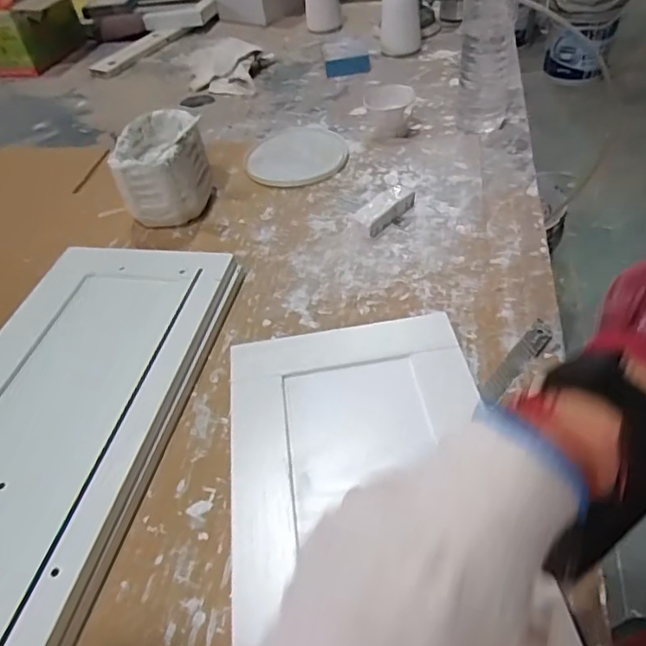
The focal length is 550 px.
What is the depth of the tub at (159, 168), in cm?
60.2
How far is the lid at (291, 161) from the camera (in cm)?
67.7
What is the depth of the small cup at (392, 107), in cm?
69.3
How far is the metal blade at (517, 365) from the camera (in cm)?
42.0
